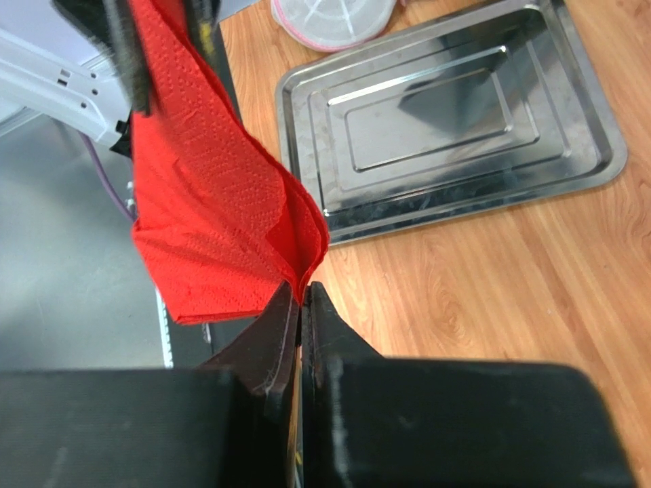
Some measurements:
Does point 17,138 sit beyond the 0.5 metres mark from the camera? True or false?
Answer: true
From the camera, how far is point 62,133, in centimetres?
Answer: 71.5 centimetres
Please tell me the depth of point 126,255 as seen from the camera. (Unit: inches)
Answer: 23.3 inches
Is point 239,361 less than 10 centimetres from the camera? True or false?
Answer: true
